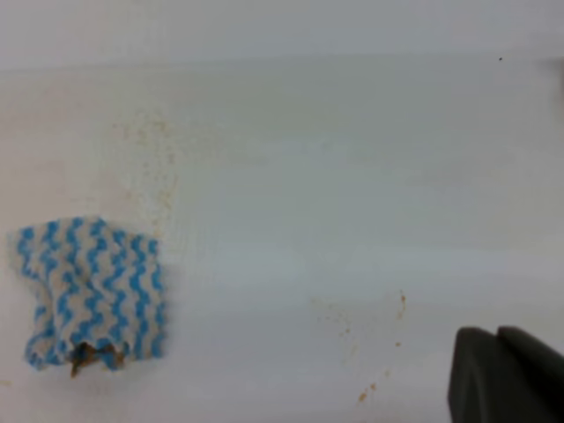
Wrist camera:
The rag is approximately 2.7 inches in width.
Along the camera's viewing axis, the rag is 11.3 inches out.
